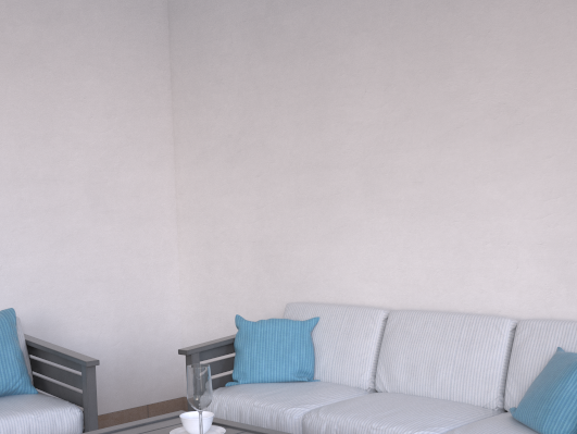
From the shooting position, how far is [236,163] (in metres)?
5.55

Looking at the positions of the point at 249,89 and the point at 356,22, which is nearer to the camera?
the point at 356,22

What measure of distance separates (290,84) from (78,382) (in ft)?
6.36

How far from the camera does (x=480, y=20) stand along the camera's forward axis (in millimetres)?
4406

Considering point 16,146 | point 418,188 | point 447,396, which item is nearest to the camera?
point 447,396

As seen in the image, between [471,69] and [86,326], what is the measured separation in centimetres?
257

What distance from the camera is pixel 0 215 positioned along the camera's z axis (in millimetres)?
5056

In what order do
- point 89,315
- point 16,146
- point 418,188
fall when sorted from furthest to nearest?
point 89,315, point 16,146, point 418,188

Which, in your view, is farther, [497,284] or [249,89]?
[249,89]

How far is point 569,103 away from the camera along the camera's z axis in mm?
4132

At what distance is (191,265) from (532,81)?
2.46m

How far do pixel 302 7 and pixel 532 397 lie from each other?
2.46 meters

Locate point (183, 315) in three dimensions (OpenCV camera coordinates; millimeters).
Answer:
(-654, 613, 5937)

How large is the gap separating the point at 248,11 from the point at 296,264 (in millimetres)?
1451

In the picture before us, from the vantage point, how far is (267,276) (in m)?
5.41

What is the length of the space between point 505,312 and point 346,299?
923 mm

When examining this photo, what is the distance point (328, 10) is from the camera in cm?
502

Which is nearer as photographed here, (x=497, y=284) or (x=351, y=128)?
(x=497, y=284)

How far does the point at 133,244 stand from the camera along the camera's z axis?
18.7 feet

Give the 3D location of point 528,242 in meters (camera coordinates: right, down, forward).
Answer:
(1.04, 0.11, 4.29)

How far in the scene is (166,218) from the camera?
588cm

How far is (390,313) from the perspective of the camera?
460 cm

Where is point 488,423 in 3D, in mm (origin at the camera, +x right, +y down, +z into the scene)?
(761, 790, 3763)
